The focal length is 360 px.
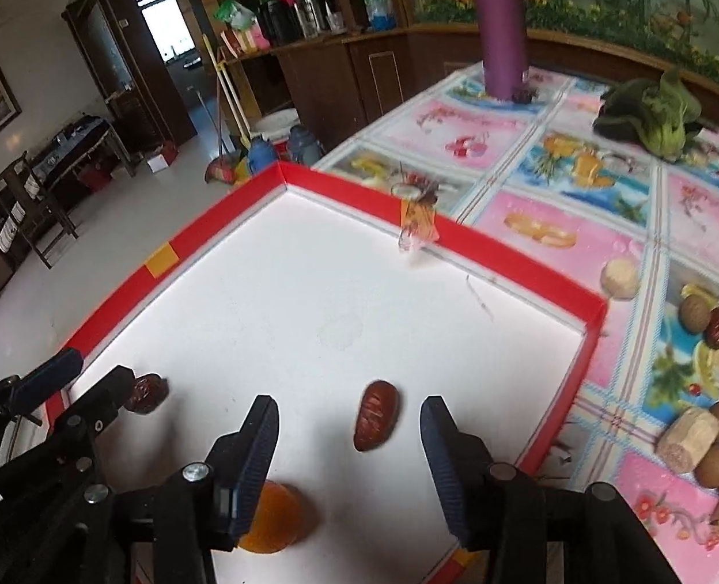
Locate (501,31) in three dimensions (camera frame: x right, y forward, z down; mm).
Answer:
(171, 316, -314)

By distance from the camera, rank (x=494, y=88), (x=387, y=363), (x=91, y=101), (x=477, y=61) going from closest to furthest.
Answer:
(x=387, y=363)
(x=494, y=88)
(x=477, y=61)
(x=91, y=101)

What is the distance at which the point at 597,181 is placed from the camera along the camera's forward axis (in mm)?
244

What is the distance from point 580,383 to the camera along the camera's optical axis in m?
0.12

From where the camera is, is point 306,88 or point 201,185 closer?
point 306,88

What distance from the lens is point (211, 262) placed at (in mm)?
248

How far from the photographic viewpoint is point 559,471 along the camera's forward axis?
0.407ft

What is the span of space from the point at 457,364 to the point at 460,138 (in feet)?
0.83

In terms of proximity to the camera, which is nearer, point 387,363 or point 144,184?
point 387,363

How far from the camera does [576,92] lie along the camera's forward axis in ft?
1.24

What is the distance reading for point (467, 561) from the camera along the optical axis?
0.295 feet

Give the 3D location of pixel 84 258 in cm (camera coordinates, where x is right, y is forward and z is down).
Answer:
(-200.3, 202.3, -28.1)

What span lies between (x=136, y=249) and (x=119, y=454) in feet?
6.89

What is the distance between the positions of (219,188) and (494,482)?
2281 millimetres

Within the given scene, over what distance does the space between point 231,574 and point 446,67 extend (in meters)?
1.45

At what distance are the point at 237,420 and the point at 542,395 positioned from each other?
15.0 cm

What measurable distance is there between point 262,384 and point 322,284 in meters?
0.07

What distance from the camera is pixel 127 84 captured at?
2.79 metres

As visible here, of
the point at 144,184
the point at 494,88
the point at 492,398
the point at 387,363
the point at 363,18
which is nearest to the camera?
the point at 492,398

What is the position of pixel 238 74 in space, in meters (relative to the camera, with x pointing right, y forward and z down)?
(-0.652, 1.619, -1.218)

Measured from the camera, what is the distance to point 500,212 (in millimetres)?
240

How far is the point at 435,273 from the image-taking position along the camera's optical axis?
205 mm

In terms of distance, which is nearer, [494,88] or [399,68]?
[494,88]
